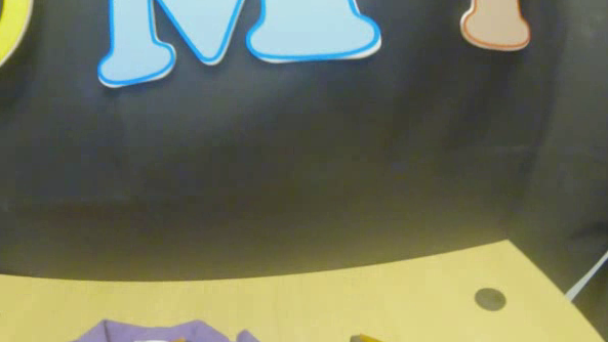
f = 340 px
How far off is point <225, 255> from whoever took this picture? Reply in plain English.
I'd say 0.474 metres.
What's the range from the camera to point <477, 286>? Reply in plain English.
Estimated at 0.448 metres.
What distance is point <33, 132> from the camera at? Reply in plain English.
0.371 metres or so.
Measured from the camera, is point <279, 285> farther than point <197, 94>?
Yes
